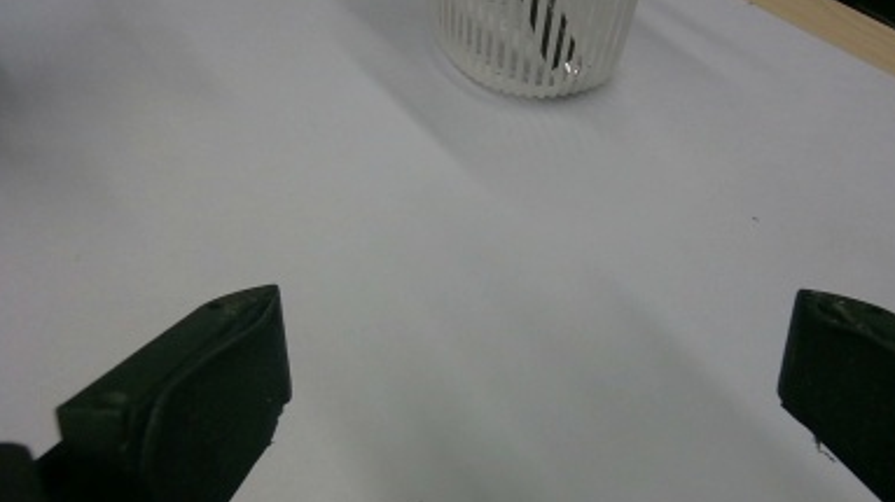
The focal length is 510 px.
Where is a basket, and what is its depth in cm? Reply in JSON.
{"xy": [533, 38], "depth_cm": 25.1}
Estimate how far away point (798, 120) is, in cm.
28.4
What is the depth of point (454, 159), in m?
0.261
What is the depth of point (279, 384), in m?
0.080
